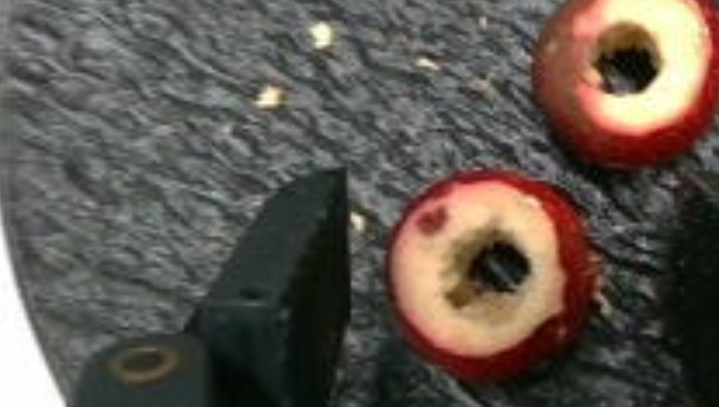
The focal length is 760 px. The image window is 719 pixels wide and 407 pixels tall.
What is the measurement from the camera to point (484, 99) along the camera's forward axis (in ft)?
0.418

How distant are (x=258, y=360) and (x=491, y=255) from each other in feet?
0.170

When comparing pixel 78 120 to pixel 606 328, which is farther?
pixel 78 120

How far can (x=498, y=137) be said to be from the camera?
0.414 feet

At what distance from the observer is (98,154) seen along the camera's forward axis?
139 mm

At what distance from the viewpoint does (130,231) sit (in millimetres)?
137

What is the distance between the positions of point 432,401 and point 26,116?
86 mm

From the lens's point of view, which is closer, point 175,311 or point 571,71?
point 571,71

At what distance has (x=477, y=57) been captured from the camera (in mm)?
128

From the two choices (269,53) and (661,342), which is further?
(269,53)

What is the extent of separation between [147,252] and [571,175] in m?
0.074

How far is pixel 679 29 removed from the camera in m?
0.101

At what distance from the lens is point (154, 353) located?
69 millimetres

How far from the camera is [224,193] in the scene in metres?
0.137

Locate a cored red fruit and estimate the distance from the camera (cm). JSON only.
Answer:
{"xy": [488, 273], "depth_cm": 11.3}

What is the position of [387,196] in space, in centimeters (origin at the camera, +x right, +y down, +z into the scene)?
(0.5, -0.1, 13.1)

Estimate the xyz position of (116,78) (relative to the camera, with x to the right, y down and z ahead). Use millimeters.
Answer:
(-43, -23, 141)
